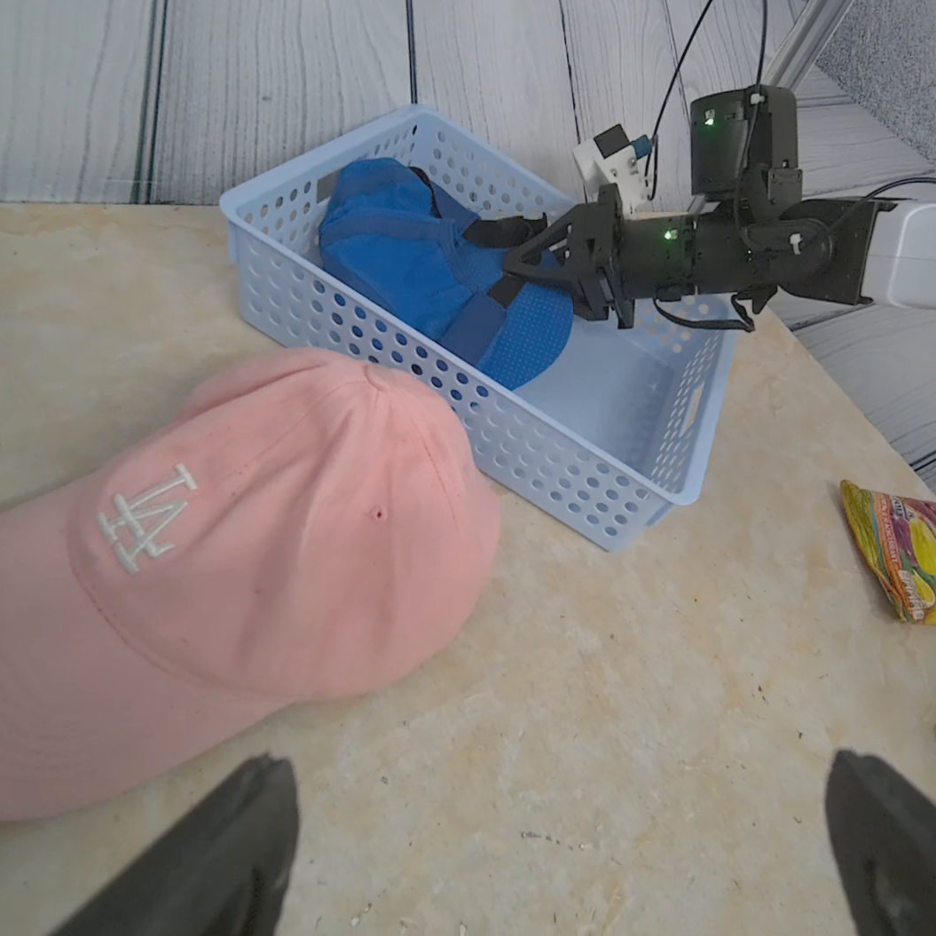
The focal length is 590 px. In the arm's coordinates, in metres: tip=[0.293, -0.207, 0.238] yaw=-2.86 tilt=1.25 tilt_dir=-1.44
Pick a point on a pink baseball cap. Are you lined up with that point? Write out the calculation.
Pink baseball cap: at (189, 574)
Spot straight below the gripper: (334, 931)
Offset right in the picture ≈ -0.087 m
Offset up in the picture ≈ 0.093 m
Picture right, in the arm's axes = (cos(yaw), sin(yaw)) = (cos(-2.86), sin(-2.86)) = (-0.961, -0.278)
Picture up, in the arm's axes = (-sin(yaw), cos(yaw)) = (0.278, -0.961)
Move = offset right · picture right + offset up · picture up = -0.087 · (-0.961, -0.278) + 0.093 · (0.278, -0.961) = (0.109, -0.065) m
Goal = tip + move = (0.293, -0.207) + (0.109, -0.065) = (0.402, -0.272) m
Distance to move = √(0.109² + (-0.065)²) = 0.127 m
Lined up (within 0.02 m)? 0.127 ≥ 0.02, so no
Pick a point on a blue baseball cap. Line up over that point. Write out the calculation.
Blue baseball cap: at (418, 260)
Spot straight below the gripper: (334, 931)
Offset right in the picture ≈ -0.031 m, after correcting for the viewing angle (in raw pixels, the point is right of the landing spot)
Offset up in the picture ≈ 0.350 m
Picture right, in the arm's axes = (cos(yaw), sin(yaw)) = (cos(-2.86), sin(-2.86)) = (-0.961, -0.278)
Picture up, in the arm's axes = (-sin(yaw), cos(yaw)) = (0.278, -0.961)
Move = offset right · picture right + offset up · picture up = -0.031 · (-0.961, -0.278) + 0.350 · (0.278, -0.961) = (0.127, -0.328) m
Goal = tip + move = (0.293, -0.207) + (0.127, -0.328) = (0.420, -0.535) m
Distance to move = √(0.127² + (-0.328)²) = 0.352 m
Lined up already (within 0.02 m)? 0.352 ≥ 0.02, so no
